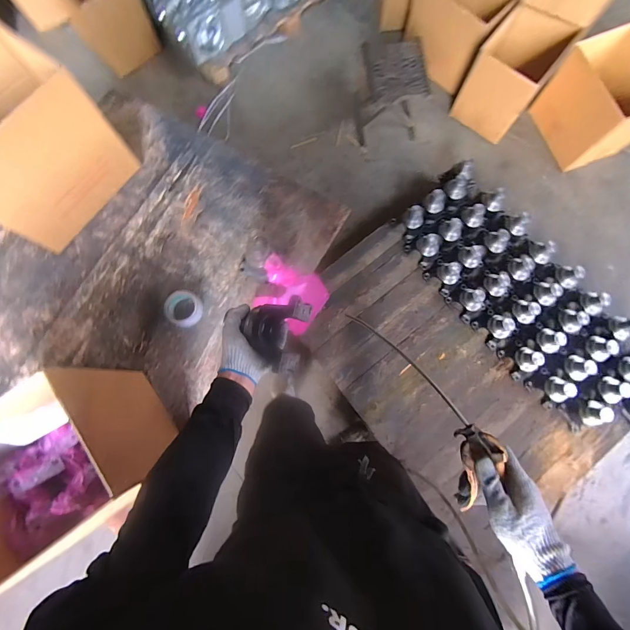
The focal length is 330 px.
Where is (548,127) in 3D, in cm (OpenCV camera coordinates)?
(104.3, -83.8, 147.1)

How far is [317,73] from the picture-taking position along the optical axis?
175.7 cm

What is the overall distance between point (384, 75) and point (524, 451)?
1.614 m

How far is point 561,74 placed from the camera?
53.80 inches

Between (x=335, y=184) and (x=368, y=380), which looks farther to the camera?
(x=335, y=184)

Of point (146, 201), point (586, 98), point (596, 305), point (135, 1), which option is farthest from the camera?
point (135, 1)

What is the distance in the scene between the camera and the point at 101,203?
1037 millimetres

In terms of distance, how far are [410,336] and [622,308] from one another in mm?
1010

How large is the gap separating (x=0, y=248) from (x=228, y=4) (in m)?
1.348

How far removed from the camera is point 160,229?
102.5 centimetres

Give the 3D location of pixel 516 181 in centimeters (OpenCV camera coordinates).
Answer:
(93.6, -62.2, 153.3)

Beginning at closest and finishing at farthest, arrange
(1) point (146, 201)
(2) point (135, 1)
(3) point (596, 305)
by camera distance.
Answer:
(1) point (146, 201) → (3) point (596, 305) → (2) point (135, 1)

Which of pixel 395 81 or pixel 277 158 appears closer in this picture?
pixel 395 81

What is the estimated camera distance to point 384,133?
152.1 centimetres

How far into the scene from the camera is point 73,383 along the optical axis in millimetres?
653

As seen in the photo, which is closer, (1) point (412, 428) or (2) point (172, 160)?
(2) point (172, 160)

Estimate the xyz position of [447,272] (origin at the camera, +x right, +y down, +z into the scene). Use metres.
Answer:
(0.508, -0.161, 1.263)

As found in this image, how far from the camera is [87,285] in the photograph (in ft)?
3.289

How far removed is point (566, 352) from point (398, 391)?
63.4cm

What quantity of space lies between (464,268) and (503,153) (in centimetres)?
67.5

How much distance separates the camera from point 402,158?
1554 millimetres

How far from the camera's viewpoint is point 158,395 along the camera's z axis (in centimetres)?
92.5

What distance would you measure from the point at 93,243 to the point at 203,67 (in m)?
1.167
